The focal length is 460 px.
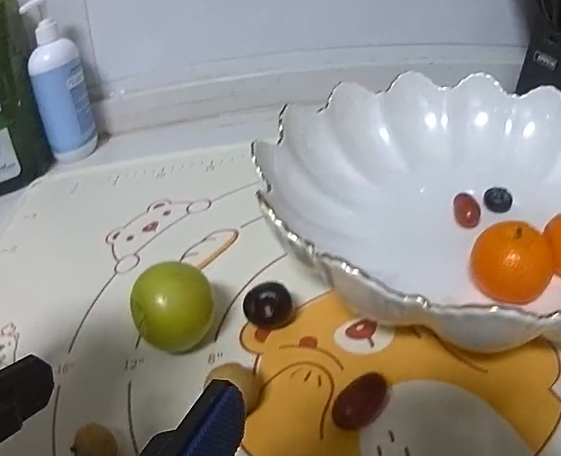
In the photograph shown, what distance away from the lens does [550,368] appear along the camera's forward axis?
7.95 inches

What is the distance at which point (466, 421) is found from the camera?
18.9 centimetres

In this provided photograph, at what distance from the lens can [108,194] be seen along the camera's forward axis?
1.366 ft

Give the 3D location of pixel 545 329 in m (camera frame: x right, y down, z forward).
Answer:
(0.106, 0.041, 0.162)

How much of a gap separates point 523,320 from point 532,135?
0.803 feet

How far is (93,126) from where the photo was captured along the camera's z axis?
49.7 centimetres

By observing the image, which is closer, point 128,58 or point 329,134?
point 329,134

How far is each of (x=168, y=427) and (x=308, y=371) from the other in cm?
7.9

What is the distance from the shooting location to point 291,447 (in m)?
0.196

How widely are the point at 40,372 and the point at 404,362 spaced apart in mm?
173

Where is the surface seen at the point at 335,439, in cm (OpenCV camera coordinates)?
(2.1, 9.7, 19.6)

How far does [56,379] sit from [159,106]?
0.354 metres

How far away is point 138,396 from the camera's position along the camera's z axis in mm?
232

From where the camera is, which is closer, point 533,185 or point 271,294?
point 271,294

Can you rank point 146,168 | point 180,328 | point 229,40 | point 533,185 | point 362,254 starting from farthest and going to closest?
point 229,40
point 146,168
point 533,185
point 362,254
point 180,328

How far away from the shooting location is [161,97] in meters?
0.515

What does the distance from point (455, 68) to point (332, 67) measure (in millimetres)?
146

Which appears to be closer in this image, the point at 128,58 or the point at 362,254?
the point at 362,254

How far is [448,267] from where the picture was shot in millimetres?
265

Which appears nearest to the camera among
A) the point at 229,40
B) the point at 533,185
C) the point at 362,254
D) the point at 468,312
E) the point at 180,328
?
the point at 468,312

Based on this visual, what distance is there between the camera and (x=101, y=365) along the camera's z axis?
25.2 cm

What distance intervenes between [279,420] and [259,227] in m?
0.160

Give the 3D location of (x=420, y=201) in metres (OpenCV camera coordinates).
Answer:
(0.103, -0.020, 0.330)
